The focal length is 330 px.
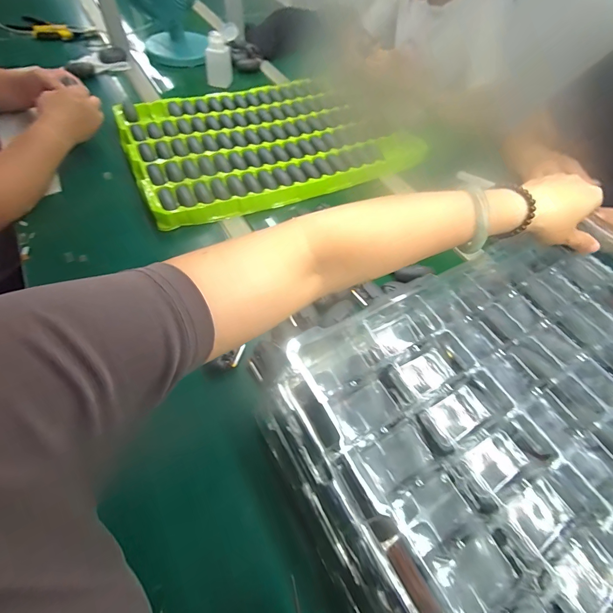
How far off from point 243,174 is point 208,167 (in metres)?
0.075

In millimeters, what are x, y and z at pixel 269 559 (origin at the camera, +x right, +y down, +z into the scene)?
(-39, 268, 348)

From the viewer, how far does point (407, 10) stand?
888mm

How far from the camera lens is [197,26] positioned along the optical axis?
0.963m

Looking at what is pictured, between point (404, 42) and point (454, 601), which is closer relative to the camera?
point (454, 601)

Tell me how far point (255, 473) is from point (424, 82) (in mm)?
1139

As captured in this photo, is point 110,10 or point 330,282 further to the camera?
point 110,10

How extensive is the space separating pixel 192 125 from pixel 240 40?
0.418 meters

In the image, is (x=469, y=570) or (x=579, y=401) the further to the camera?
(x=579, y=401)

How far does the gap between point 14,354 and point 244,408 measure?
11.74 inches

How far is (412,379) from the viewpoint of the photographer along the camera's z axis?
30.1cm

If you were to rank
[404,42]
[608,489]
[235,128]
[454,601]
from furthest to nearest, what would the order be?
1. [404,42]
2. [235,128]
3. [608,489]
4. [454,601]

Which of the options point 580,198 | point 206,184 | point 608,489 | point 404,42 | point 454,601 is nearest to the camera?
point 454,601

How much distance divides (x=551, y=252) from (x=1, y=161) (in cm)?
81.0

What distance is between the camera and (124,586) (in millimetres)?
205

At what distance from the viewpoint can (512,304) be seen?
36.6cm

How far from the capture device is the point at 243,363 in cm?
42.7

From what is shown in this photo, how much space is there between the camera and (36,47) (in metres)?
0.991

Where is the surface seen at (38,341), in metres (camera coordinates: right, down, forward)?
(-0.122, 0.016, 0.149)

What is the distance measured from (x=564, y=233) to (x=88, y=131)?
2.563ft

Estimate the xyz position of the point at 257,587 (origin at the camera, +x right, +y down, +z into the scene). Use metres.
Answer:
(-0.050, 0.285, 0.332)

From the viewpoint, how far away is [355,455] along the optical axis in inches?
10.46

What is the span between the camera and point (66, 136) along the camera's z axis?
0.591m
